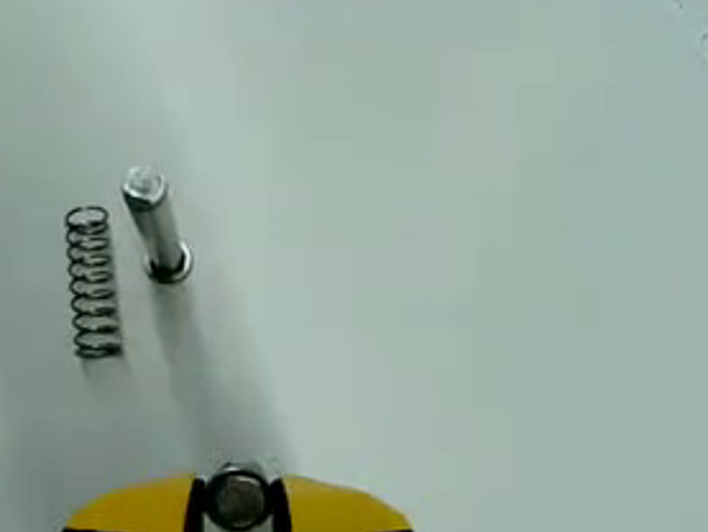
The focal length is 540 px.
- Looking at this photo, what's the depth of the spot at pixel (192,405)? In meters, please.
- Close to 0.166 meters.
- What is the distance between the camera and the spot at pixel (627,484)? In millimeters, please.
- I'd estimate 188 millimeters.
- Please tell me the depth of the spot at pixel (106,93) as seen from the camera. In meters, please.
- Depth: 0.198 meters.
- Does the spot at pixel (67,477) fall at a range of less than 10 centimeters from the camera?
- no
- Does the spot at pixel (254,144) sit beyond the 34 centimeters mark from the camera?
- no
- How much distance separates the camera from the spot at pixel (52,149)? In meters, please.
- Maybe 0.185 meters.
